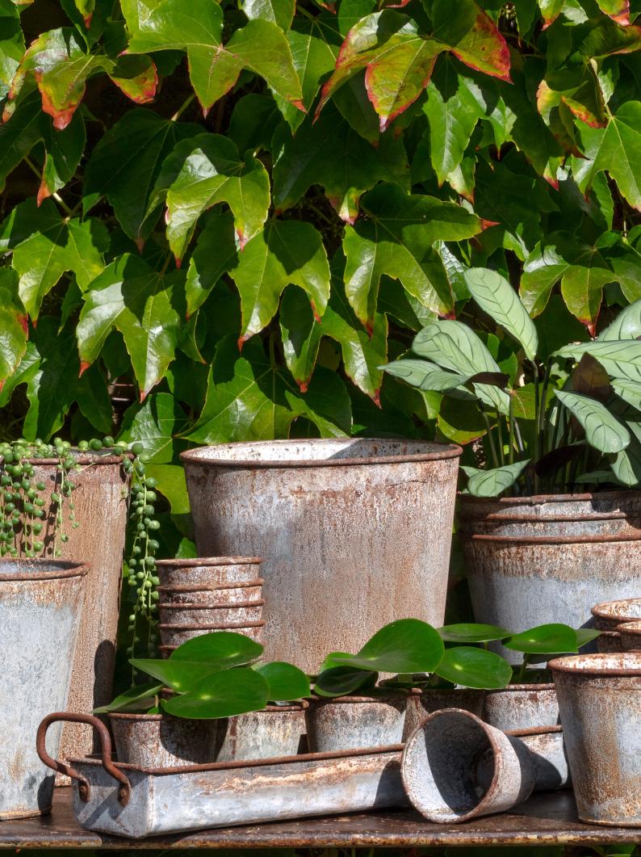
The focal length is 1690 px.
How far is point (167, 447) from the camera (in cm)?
165.9
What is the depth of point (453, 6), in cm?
152.9
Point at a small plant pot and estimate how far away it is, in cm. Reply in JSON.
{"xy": [464, 769], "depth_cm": 127.7}
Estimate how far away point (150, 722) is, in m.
1.256
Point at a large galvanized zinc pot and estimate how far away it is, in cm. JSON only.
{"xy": [331, 533], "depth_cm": 140.8}
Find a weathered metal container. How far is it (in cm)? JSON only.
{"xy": [228, 790], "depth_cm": 122.8}
